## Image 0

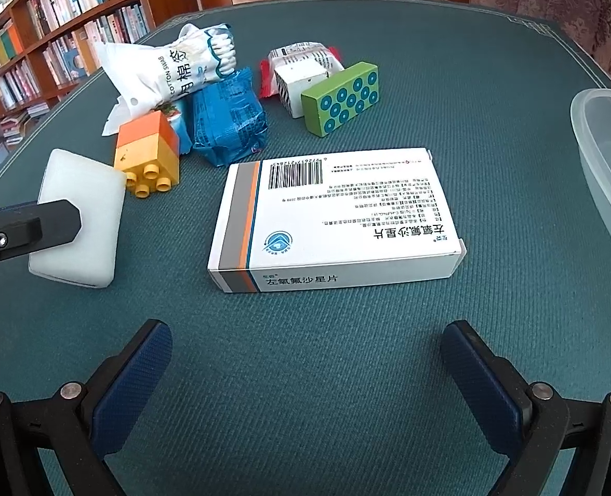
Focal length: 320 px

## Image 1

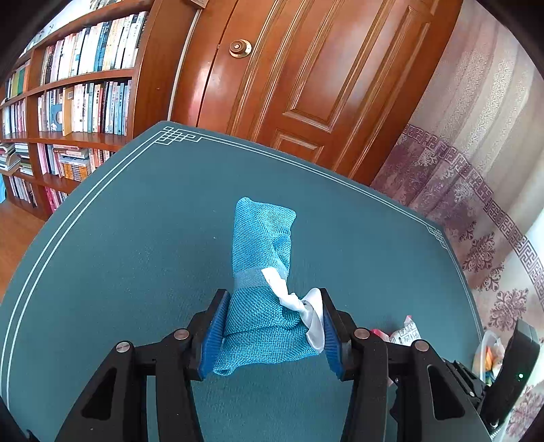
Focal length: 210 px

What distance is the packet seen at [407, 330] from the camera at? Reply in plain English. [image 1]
Maybe 0.171m.
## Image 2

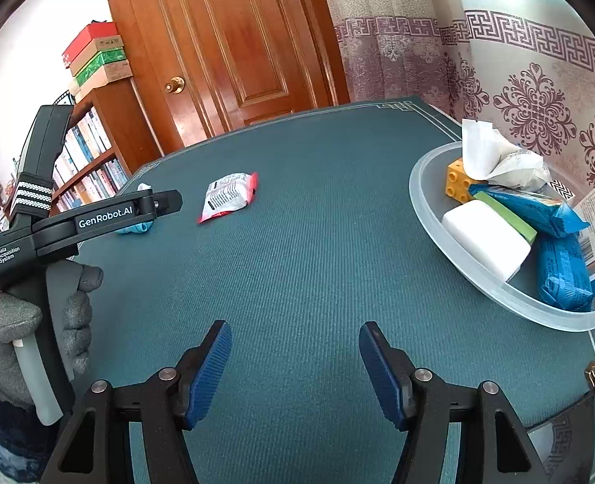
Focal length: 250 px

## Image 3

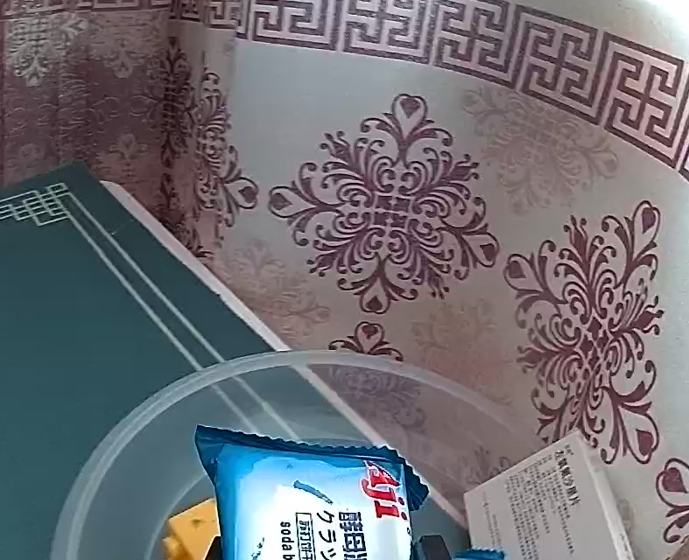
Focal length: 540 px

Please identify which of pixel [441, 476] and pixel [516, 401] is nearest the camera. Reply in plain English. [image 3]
It looks like pixel [441, 476] is nearer.
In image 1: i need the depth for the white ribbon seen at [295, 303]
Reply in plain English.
0.101m, roughly.
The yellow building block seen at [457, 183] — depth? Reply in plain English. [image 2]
It's about 0.186m away.
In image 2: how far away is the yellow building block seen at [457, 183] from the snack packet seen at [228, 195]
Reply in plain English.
Around 0.230m, point to point.
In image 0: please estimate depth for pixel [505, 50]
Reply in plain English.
Roughly 0.254m from the viewpoint.
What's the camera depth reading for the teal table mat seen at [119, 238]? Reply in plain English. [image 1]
Its depth is about 0.162m.
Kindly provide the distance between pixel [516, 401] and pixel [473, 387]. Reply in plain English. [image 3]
0.037m
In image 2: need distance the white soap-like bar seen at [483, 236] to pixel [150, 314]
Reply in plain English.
0.270m or so.
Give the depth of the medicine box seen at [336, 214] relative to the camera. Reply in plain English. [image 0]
Close to 0.130m.
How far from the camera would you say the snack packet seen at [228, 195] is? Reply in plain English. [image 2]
Estimated at 0.260m.
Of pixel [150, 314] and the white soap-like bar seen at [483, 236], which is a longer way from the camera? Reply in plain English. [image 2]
Pixel [150, 314] is further away.
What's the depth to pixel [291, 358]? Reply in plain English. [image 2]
Its depth is about 0.138m.
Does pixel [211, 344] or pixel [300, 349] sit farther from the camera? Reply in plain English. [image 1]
Pixel [300, 349].
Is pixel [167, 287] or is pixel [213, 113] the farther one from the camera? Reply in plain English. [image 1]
Pixel [213, 113] is the more distant one.
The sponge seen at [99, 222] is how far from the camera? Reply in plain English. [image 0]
It's roughly 0.127m from the lens.
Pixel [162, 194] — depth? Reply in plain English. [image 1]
Estimated at 0.216m.
